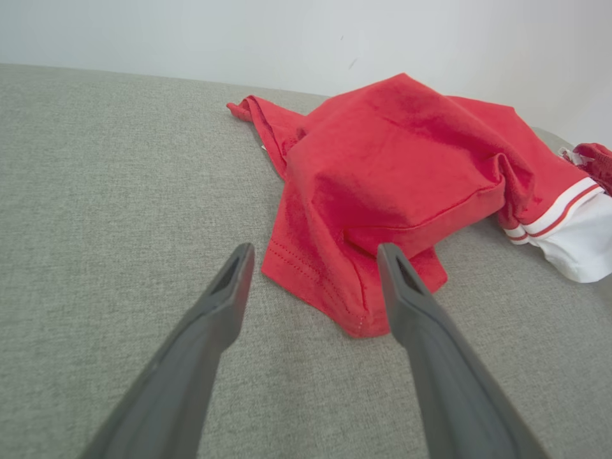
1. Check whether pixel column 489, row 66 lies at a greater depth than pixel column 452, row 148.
Yes
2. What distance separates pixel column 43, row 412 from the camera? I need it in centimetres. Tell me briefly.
About 11.2 centimeters from the camera.
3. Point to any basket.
I can't see the basket here.
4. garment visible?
Yes
